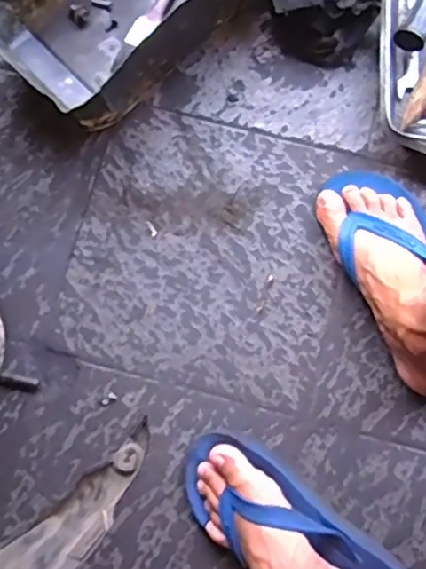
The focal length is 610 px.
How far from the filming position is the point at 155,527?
27.17 inches

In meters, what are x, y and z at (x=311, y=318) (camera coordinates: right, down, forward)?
(0.111, 0.036, 0.684)

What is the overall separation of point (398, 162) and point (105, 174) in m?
0.34

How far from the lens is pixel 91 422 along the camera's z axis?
2.290ft

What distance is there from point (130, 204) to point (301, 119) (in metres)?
0.22

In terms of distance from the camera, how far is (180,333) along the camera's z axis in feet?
2.28

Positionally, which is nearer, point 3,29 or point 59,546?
point 59,546

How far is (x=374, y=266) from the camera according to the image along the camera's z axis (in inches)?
23.99

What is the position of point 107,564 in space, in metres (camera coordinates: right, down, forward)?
(-0.103, 0.279, 0.688)

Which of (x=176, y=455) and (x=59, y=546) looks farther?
(x=176, y=455)

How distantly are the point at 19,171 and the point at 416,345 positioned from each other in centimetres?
47.6

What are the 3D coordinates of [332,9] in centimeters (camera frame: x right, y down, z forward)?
(13.7, -31.8, 66.2)

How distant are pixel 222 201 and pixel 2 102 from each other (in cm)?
28.7

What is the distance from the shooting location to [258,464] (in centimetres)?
63.3

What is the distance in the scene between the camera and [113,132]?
715mm

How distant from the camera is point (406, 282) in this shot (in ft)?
1.95

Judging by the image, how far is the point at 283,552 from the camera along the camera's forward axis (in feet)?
1.92

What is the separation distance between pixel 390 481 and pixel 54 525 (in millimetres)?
356

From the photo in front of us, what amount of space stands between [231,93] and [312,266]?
8.91 inches

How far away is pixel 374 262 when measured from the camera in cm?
61.2
